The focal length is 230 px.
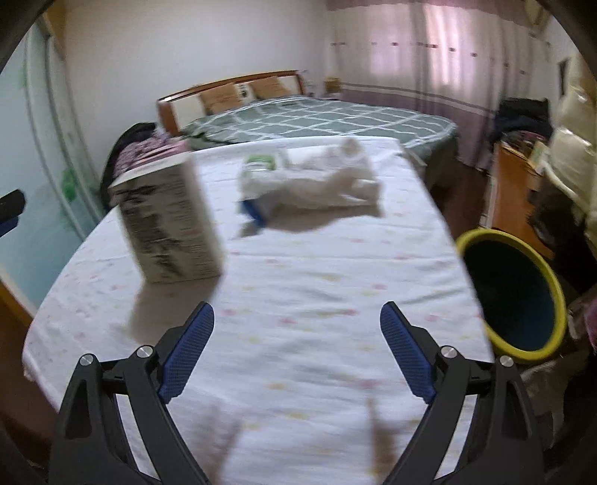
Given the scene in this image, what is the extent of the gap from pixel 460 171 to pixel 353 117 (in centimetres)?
156.0

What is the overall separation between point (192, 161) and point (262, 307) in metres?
0.135

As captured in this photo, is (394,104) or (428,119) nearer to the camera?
(428,119)

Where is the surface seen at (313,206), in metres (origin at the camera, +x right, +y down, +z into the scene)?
(0.021, -0.045, 0.271)

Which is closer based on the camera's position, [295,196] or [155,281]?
[155,281]

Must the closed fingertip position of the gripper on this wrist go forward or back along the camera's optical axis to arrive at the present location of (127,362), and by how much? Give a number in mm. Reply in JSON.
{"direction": "back", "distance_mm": 72}

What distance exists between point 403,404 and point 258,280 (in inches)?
6.36

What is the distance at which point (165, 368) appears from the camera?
6.1 centimetres

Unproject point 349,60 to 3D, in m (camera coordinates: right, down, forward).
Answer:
(0.783, -2.692, 2.495)

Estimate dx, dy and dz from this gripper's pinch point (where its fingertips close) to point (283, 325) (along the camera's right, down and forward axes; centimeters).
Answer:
(-1.1, 2.7, 4.3)

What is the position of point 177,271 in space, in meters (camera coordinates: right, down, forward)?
(-0.119, 0.028, 0.206)

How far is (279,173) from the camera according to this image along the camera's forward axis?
10.60 inches

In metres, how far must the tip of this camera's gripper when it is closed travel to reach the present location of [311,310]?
0.055

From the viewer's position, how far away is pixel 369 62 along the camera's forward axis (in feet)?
7.611

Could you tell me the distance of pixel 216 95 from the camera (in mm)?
1968

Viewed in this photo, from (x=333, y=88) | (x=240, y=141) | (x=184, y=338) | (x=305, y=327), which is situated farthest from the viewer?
(x=333, y=88)

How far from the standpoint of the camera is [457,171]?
2070 millimetres

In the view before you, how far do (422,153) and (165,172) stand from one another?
1193 millimetres

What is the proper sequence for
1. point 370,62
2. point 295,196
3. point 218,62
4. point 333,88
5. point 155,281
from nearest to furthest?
point 155,281
point 295,196
point 218,62
point 370,62
point 333,88

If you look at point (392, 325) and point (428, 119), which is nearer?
point (392, 325)

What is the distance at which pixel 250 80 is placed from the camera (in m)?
2.239

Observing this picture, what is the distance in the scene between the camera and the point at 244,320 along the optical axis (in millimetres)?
179

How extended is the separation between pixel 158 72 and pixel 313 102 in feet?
6.027

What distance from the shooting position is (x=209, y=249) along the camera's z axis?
196 mm

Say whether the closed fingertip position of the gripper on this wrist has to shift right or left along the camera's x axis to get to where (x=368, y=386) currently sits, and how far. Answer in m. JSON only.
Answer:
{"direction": "right", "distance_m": 0.048}

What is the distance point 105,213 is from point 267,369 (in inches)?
90.21

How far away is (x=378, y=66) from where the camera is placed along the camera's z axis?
7.486 ft
